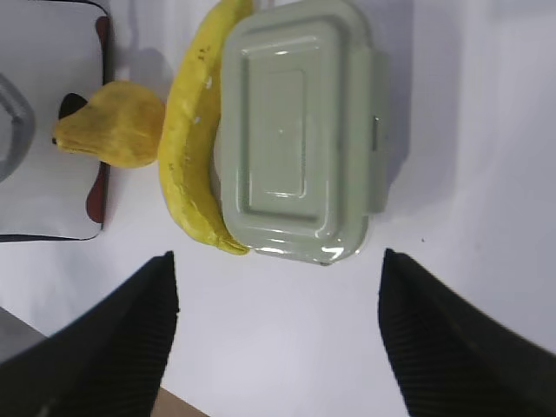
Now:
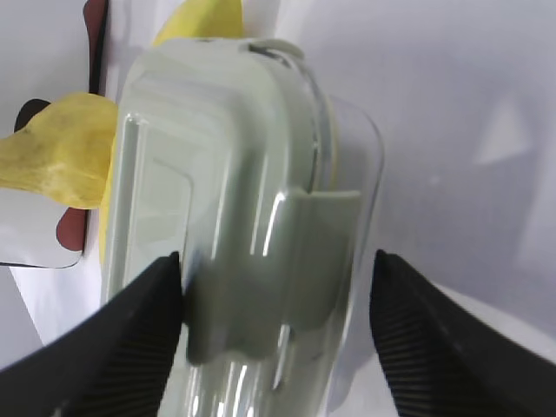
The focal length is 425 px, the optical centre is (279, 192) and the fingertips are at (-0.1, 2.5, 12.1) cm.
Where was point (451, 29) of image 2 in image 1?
out of view
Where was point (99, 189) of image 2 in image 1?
[146, 146]
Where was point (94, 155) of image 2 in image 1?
[144, 119]
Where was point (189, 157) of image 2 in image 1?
[298, 59]
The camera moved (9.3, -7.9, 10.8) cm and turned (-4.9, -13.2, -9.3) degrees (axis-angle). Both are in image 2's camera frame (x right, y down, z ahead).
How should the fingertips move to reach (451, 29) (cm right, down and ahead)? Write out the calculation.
Same point in image 1: out of view, so can't triangulate
Depth by eye: about 12.5 cm
Right of the camera = (x - centre x) * depth / focal length = (451 - 279) * 12.5 / 425 = 5.1 cm
Down from the camera = (y - centre y) * depth / focal length = (29 - 192) * 12.5 / 425 = -4.8 cm
Offset = (right, down, depth) - fingertips = (5.1, -4.8, 12.5) - (-0.1, 2.5, 12.1) = (5.2, -7.3, 0.4) cm
Between the fingers? no
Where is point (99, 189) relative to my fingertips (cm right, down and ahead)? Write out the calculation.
Same point in image 1: (146, 146)
Lens distortion: small
Corrected for the turn = (146, 146) rotated by (4.9, 13.2, 9.3) degrees = (258, 99)
Parallax in x = 258 - 99 = 159 px
Pixels from centre = 258 - 279 = -21 px
Depth = (focal length * move right - pixels from centre * move ahead) / parallax = (425 * 9.3 - (-21) * 10.8) / 159 = (3952.5 - (-226.8)) / 159 = 4179.3 / 159 = 26.3 cm
Right of the camera = (x - centre x) * depth / focal length = (99 - 279) * 26.3 / 425 = -11.1 cm
Down from the camera = (y - centre y) * depth / focal length = (189 - 192) * 26.3 / 425 = -0.2 cm
Offset = (right, down, depth) - fingertips = (-11.1, -0.2, 26.3) - (-0.1, 2.5, 12.1) = (-11.0, -2.7, 14.2) cm
Between the fingers? no
